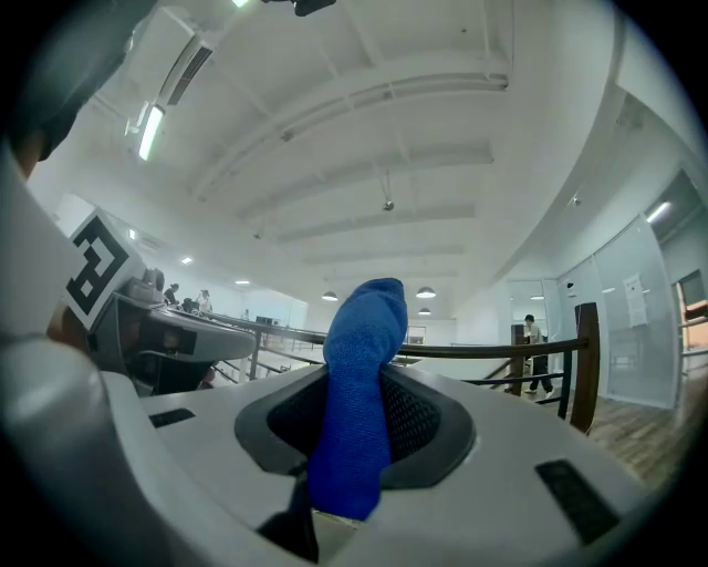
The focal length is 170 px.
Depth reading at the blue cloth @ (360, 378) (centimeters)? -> 9
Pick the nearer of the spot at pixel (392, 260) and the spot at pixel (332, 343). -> spot at pixel (332, 343)
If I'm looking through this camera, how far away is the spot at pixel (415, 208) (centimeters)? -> 311
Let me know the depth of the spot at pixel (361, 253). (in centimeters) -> 471
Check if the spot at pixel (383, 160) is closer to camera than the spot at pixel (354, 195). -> yes
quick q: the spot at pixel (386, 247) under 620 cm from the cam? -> yes
